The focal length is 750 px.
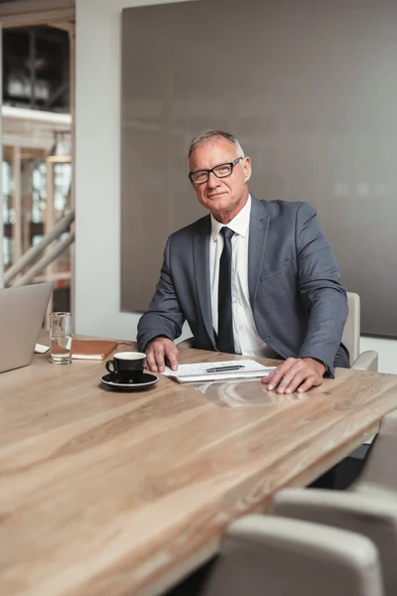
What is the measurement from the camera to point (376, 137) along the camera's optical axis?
11.8 feet

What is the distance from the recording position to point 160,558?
104 cm

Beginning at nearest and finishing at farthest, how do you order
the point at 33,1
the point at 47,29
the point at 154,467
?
1. the point at 154,467
2. the point at 33,1
3. the point at 47,29

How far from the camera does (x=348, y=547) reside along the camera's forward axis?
1.00m

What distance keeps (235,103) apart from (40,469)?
300 centimetres

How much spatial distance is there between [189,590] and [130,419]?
407 millimetres

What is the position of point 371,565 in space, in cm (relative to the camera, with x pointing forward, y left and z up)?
(100, -23, -36)

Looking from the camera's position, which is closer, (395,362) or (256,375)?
(256,375)

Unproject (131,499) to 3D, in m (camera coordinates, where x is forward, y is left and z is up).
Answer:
(1.20, 0.11, -0.32)

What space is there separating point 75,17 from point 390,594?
13.2ft

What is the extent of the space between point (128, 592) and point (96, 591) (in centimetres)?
5

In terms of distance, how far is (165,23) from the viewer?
164 inches

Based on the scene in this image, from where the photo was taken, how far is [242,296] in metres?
2.73

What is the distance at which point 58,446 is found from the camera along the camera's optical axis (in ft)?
4.78

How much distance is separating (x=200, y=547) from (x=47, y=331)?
1.80 metres

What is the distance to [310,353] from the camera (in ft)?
7.06

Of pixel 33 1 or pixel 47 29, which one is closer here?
pixel 33 1

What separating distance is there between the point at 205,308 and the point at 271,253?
31 centimetres

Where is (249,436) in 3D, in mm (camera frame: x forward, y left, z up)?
(1546, -105, -286)

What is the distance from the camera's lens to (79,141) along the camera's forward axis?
14.9ft

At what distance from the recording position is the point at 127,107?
4336mm

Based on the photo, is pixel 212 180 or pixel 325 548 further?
pixel 212 180

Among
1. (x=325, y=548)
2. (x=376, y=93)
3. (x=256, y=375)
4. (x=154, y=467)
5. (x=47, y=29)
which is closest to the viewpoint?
(x=325, y=548)
